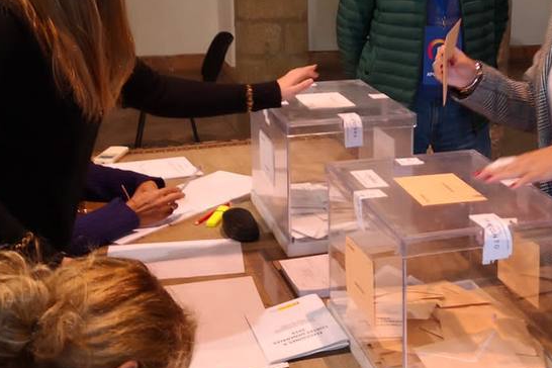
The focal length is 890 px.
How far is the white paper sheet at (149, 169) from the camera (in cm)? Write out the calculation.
Edge pixels: (109, 166), (188, 159)
Real size ≈ 23.6 cm
Apparent size = sqrt((188 - 109)^2 + (166 - 159)^2) = 79 px
Depth = focal length * real size / apparent size = 890 * 23.6 / 79 = 265.9 cm
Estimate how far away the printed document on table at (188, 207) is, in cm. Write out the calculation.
Edge pixels: (116, 241), (252, 183)
Real size ≈ 40.0 cm
Apparent size = sqrt((252 - 116)^2 + (241 - 183)^2) = 148 px
Depth = focal length * real size / apparent size = 890 * 40.0 / 148 = 240.5 cm
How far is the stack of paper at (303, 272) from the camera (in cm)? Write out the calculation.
Edge pixels: (278, 269), (329, 269)
Real size ≈ 10.9 cm
Apparent size = 329 - 278 = 51 px
Depth = focal length * real size / apparent size = 890 * 10.9 / 51 = 190.2 cm
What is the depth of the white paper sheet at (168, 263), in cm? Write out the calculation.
Edge pixels: (108, 255), (242, 247)
Real size ≈ 30.1 cm
Apparent size = sqrt((242 - 108)^2 + (255 - 247)^2) = 134 px
Depth = focal length * real size / apparent size = 890 * 30.1 / 134 = 199.9 cm
